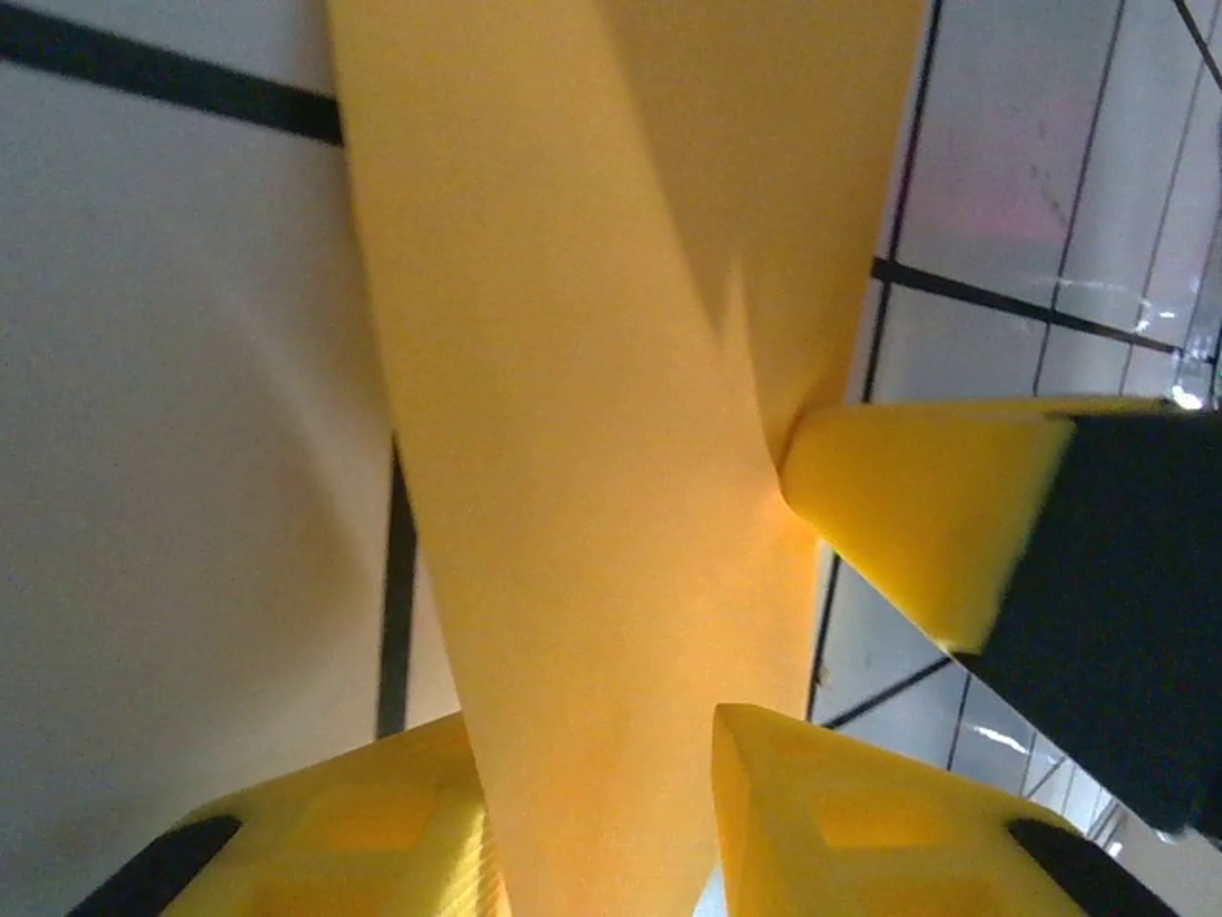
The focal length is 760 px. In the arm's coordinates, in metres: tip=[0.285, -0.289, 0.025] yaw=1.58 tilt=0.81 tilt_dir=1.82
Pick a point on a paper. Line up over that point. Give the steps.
Paper: pixel (592, 383)
Going straight down, the gripper lands at: (564, 704)
Gap right in the image ~ 0.008 m
Gap up in the image ~ 0.042 m
Image right, in the arm's axes = (cos(yaw), sin(yaw)) = (cos(1.58), sin(1.58)) = (-0.009, 1.000)
Image up, in the arm's axes = (-sin(yaw), cos(yaw)) = (-1.000, -0.009)
Move = gap right * image right + gap up * image up = 0.008 * (-0.009, 1.000) + 0.042 * (-1.000, -0.009) = (-0.042, 0.008) m
Goal = tip + move = (0.285, -0.289) + (-0.042, 0.008) = (0.243, -0.281) m
Distance to move = sqrt((-0.042)**2 + 0.008**2) = 0.043 m
Lined up already (within 0.02 m)? 0.043 >= 0.02, so no
